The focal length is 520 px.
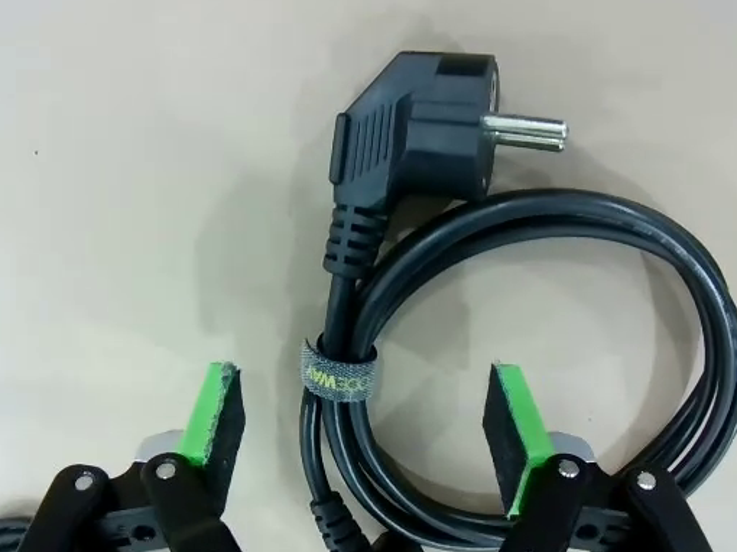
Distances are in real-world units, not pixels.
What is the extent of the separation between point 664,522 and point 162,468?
0.099 meters

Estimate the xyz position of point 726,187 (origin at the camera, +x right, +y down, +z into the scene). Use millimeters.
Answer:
(120, -30, 145)

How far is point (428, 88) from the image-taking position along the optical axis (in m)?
0.114

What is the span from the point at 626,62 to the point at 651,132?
0.022 metres

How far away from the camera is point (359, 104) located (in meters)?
0.123

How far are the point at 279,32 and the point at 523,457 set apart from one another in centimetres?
12.1

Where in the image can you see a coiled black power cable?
[571, 227]

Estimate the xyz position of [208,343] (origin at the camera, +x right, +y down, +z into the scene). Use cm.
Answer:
(-5.0, 2.1, 15.7)

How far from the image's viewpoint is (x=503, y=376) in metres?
0.130

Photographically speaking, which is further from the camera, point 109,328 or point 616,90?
point 109,328

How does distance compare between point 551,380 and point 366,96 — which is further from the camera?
point 551,380

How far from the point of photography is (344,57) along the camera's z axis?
0.430ft

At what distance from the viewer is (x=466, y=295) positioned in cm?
15.4

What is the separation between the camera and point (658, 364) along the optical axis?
165 mm

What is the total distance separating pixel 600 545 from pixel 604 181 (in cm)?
10.1

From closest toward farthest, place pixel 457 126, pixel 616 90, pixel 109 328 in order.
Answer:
pixel 457 126
pixel 616 90
pixel 109 328

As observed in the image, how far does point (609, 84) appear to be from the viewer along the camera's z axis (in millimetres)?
134

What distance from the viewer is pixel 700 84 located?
13.4 centimetres
